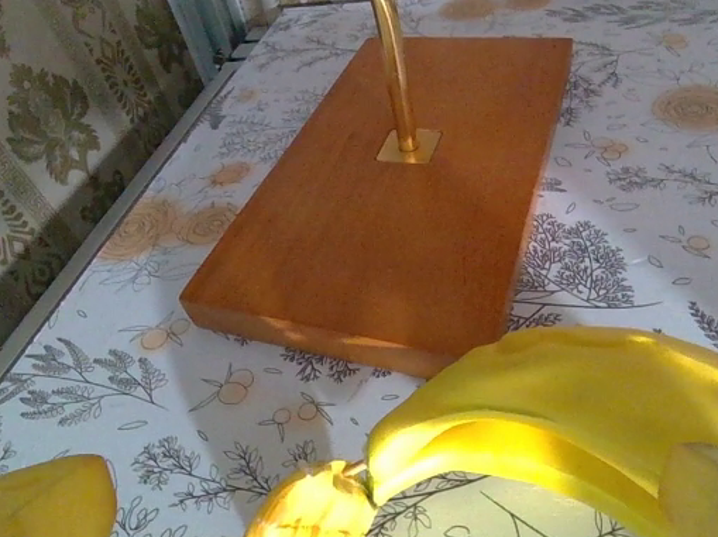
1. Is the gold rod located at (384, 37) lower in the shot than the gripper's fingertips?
No.
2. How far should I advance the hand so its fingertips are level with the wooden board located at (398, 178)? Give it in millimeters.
162 millimeters along the approach axis.
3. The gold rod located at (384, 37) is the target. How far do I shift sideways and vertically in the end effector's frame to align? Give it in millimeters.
Move the gripper 1 millimeter right and 63 millimeters up.
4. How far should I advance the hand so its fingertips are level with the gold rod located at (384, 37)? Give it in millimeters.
161 millimeters along the approach axis.
